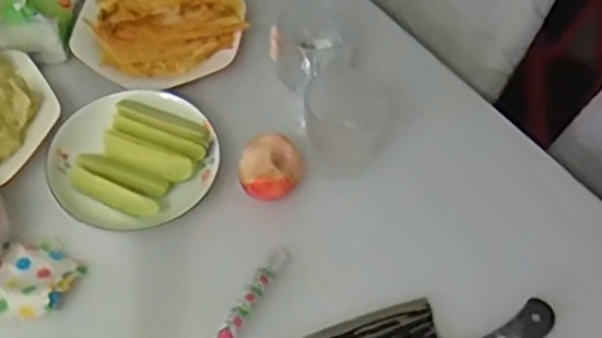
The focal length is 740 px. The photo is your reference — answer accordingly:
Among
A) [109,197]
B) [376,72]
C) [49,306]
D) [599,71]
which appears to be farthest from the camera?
[599,71]

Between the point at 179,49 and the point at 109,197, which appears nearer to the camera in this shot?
the point at 109,197

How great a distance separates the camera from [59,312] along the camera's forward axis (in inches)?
27.23

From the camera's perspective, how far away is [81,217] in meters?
0.74

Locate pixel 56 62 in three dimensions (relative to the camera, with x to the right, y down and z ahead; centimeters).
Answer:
(-30.5, -13.3, 89.7)

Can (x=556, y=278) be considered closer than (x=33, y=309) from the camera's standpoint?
No

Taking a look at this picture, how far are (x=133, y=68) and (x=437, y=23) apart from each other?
40.6 cm

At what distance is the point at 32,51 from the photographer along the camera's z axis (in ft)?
2.92

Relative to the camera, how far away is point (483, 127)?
0.83m

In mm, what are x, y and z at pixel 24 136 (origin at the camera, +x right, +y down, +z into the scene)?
(-306, -35, 797)

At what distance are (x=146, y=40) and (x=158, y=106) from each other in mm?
119

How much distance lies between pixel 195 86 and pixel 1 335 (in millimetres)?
358

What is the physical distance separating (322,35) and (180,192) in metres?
0.28

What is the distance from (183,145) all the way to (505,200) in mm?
341

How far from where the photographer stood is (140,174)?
2.529ft

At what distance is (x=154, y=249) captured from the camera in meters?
0.73

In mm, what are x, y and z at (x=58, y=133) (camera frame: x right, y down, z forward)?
(-267, -39, 796)

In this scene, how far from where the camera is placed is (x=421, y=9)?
3.346 feet

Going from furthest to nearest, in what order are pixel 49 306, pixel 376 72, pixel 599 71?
pixel 599 71
pixel 376 72
pixel 49 306

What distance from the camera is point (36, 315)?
0.69m

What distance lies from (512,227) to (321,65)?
274 millimetres

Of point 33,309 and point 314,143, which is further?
point 314,143

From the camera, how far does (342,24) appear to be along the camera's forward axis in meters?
0.89
